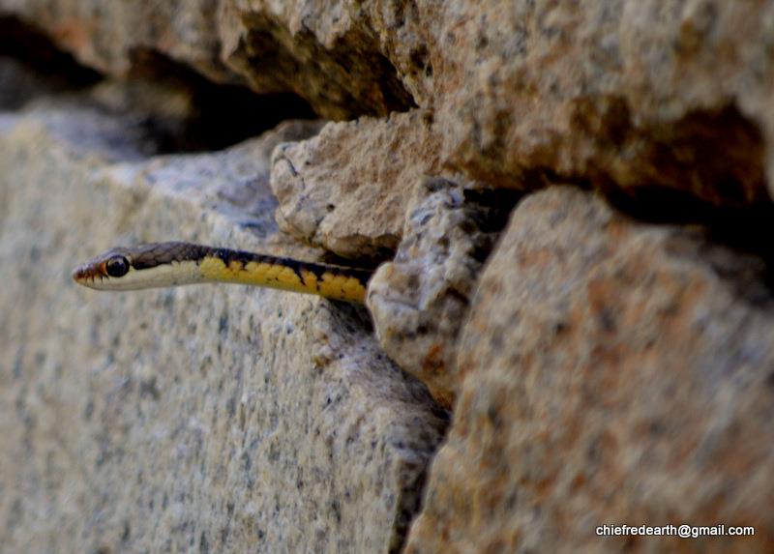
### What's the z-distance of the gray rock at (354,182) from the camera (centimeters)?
about 26.8 centimeters

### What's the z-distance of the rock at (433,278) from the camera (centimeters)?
about 22.7 centimeters

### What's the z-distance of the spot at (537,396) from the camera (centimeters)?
about 19.7 centimeters

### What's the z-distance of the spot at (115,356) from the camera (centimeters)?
about 32.5 centimeters

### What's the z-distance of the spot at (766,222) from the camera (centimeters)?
about 19.2 centimeters

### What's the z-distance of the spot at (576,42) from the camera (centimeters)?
about 19.9 centimeters

